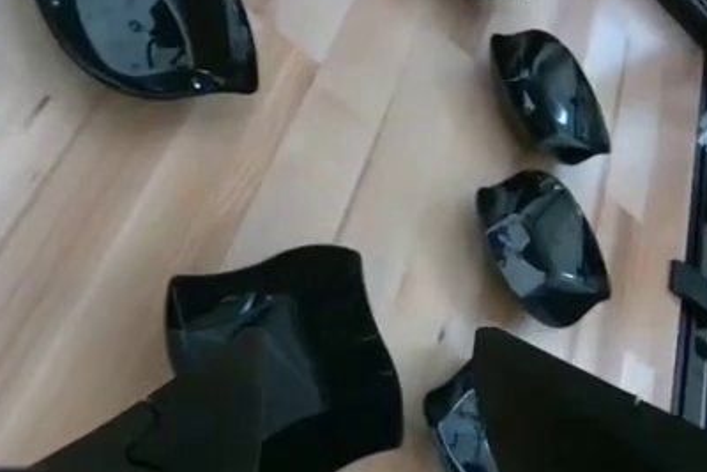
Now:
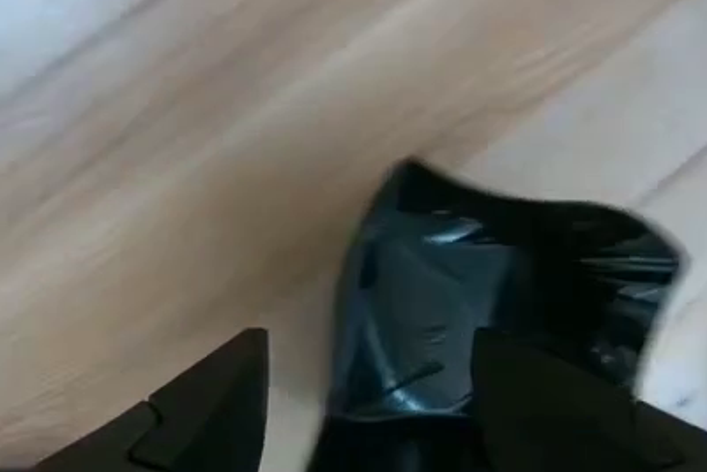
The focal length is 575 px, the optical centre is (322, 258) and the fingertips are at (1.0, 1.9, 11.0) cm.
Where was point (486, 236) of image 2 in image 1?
[264, 295]
